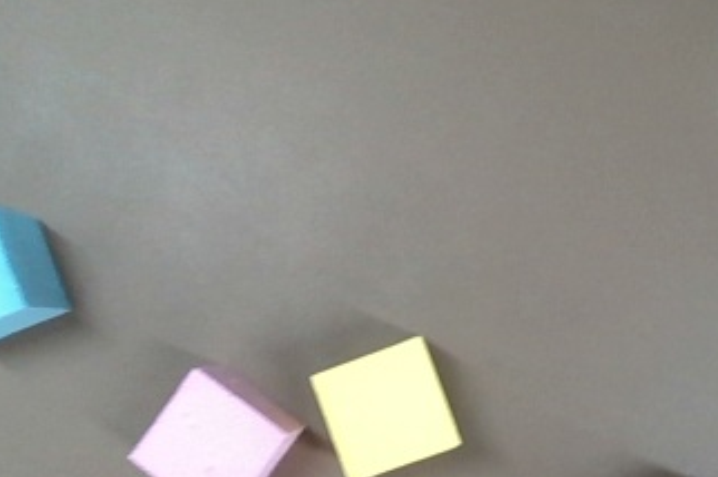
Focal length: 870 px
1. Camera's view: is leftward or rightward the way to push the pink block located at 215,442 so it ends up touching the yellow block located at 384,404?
rightward
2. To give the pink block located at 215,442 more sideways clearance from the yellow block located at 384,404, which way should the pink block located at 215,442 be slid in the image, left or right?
left
